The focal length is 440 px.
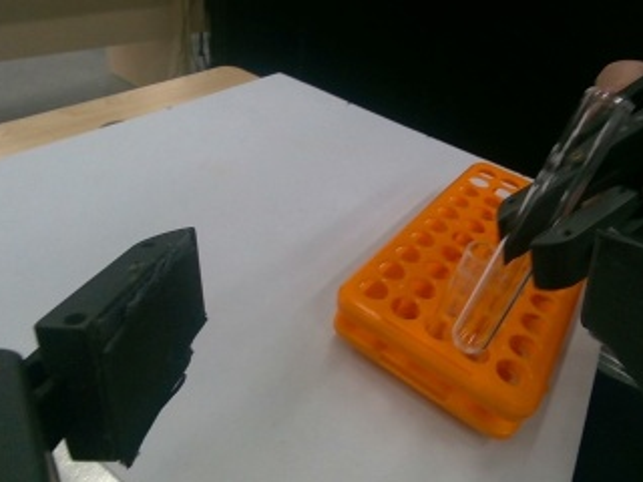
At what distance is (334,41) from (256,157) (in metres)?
1.017

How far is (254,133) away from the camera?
1.625 ft

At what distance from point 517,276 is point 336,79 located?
1.313m

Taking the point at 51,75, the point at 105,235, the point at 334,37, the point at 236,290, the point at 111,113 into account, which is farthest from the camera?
the point at 51,75

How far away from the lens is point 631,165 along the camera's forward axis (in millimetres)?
173

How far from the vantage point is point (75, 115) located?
1.673ft

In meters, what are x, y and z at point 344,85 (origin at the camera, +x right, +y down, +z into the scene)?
(0.074, -0.487, 1.356)

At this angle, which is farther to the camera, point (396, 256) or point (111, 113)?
point (111, 113)

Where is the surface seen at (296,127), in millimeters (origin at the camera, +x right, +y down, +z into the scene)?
(-29, -135, 521)

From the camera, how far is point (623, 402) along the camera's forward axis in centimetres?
27.3

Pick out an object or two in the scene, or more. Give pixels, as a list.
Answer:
- clear test tube [513, 250]
- orange rack [445, 302]

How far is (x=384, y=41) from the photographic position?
3.948 ft

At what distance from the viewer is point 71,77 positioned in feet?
6.745

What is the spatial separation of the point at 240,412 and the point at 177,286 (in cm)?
17.8

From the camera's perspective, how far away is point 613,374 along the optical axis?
29.1 cm

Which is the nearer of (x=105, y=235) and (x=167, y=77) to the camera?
(x=105, y=235)

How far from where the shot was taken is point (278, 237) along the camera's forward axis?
364 mm

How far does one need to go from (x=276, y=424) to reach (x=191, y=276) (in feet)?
0.572
